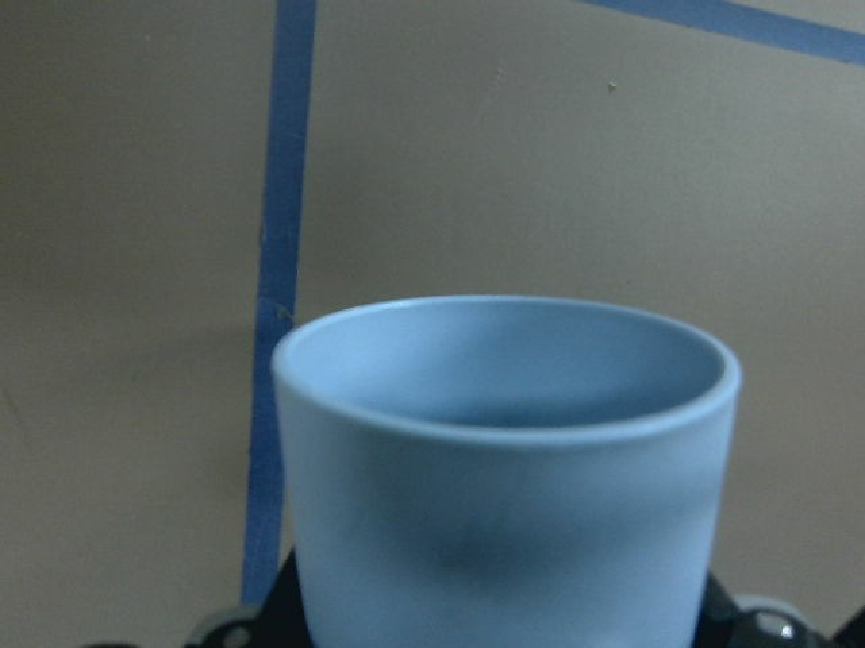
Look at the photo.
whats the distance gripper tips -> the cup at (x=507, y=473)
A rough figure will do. About 7 cm.
